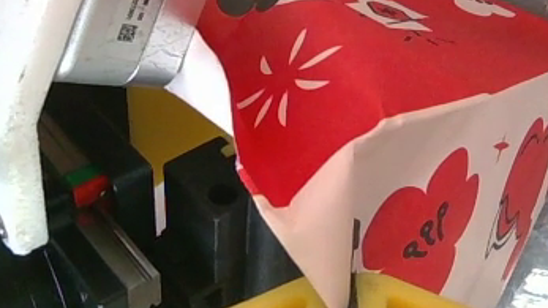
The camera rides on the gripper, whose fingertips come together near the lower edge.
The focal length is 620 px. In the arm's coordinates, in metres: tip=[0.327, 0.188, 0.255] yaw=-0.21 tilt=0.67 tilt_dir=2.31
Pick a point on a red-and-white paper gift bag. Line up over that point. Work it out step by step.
Red-and-white paper gift bag: at (398, 106)
Going straight down, the gripper lands at: (435, 241)
Gap right in the image ≈ 0.002 m
Gap up in the image ≈ 0.028 m
Image right, in the arm's axes = (cos(yaw), sin(yaw)) = (cos(-0.21), sin(-0.21)) = (0.978, -0.208)
Image up, in the arm's axes = (-sin(yaw), cos(yaw)) = (0.208, 0.978)
Move = gap right * image right + gap up * image up = 0.002 * (0.978, -0.208) + 0.028 * (0.208, 0.978) = (0.008, 0.027) m
Goal = tip + move = (0.327, 0.188) + (0.008, 0.027) = (0.335, 0.215) m
Distance to move = sqrt(0.008^2 + 0.027^2) = 0.028 m
Lined up before moving (within 0.02 m)? 0.028 >= 0.02, so no
